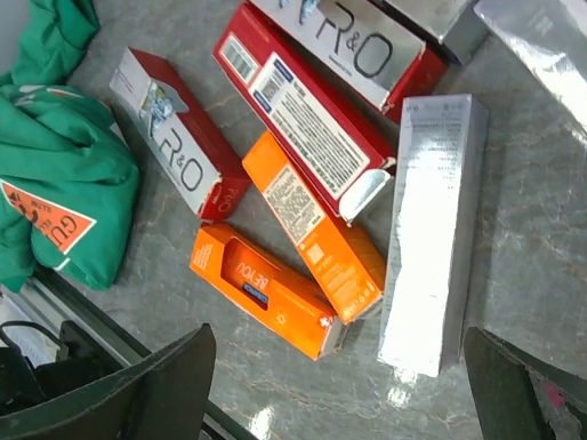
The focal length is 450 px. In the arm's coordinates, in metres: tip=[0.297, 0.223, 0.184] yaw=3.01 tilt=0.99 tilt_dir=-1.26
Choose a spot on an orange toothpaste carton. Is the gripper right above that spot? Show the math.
Orange toothpaste carton: at (338, 252)
Where the gripper would land: (483, 304)
Offset right in the picture ~ -0.091 m
Offset up in the picture ~ 0.036 m
Picture right, in the arm's axes = (cos(yaw), sin(yaw)) = (cos(3.01), sin(3.01)) = (-0.991, 0.131)
Picture up, in the arm's axes = (-sin(yaw), cos(yaw)) = (-0.131, -0.991)
Move = offset right * picture right + offset up * picture up = -0.091 * (-0.991, 0.131) + 0.036 * (-0.131, -0.991) = (0.085, -0.048) m
Goal = tip + move = (0.297, 0.223) + (0.085, -0.048) = (0.382, 0.175) m
Distance to move = sqrt(0.085**2 + (-0.048)**2) = 0.098 m
Lined up (within 0.02 m)? 0.098 >= 0.02, so no
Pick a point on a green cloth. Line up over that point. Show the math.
Green cloth: at (58, 168)
Where the gripper would land: (483, 304)
Offset right in the picture ~ -0.381 m
Offset up in the picture ~ 0.124 m
Picture right, in the arm's axes = (cos(yaw), sin(yaw)) = (cos(3.01), sin(3.01)) = (-0.991, 0.131)
Picture up, in the arm's axes = (-sin(yaw), cos(yaw)) = (-0.131, -0.991)
Move = offset right * picture right + offset up * picture up = -0.381 * (-0.991, 0.131) + 0.124 * (-0.131, -0.991) = (0.361, -0.173) m
Goal = tip + move = (0.297, 0.223) + (0.361, -0.173) = (0.658, 0.050) m
Distance to move = sqrt(0.361**2 + (-0.173)**2) = 0.400 m
Lined up already (within 0.02 m)? 0.400 >= 0.02, so no
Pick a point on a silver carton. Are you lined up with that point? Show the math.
Silver carton: at (444, 126)
Where the gripper would land: (483, 304)
Offset right in the picture ~ -0.010 m
Offset up in the picture ~ 0.108 m
Picture right, in the arm's axes = (cos(yaw), sin(yaw)) = (cos(3.01), sin(3.01)) = (-0.991, 0.131)
Picture up, in the arm's axes = (-sin(yaw), cos(yaw)) = (-0.131, -0.991)
Move = offset right * picture right + offset up * picture up = -0.010 * (-0.991, 0.131) + 0.108 * (-0.131, -0.991) = (-0.004, -0.108) m
Goal = tip + move = (0.297, 0.223) + (-0.004, -0.108) = (0.293, 0.115) m
Distance to move = sqrt((-0.004)**2 + (-0.108)**2) = 0.108 m
Lined up (within 0.02 m)? 0.108 >= 0.02, so no
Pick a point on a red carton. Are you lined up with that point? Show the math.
Red carton: at (332, 143)
Where the gripper would land: (483, 304)
Offset right in the picture ~ -0.089 m
Offset up in the picture ~ 0.110 m
Picture right, in the arm's axes = (cos(yaw), sin(yaw)) = (cos(3.01), sin(3.01)) = (-0.991, 0.131)
Picture up, in the arm's axes = (-sin(yaw), cos(yaw)) = (-0.131, -0.991)
Move = offset right * picture right + offset up * picture up = -0.089 * (-0.991, 0.131) + 0.110 * (-0.131, -0.991) = (0.074, -0.121) m
Goal = tip + move = (0.297, 0.223) + (0.074, -0.121) = (0.371, 0.102) m
Distance to move = sqrt(0.074**2 + (-0.121)**2) = 0.142 m
Lined up (within 0.02 m)? 0.142 >= 0.02, so no
